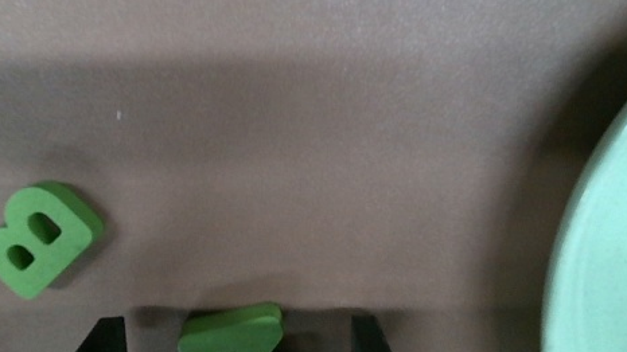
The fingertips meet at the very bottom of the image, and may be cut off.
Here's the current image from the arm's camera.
- Is 18cm more than the distance from the fingertips to the pale green plate at x=623, y=286? True or false?
- true
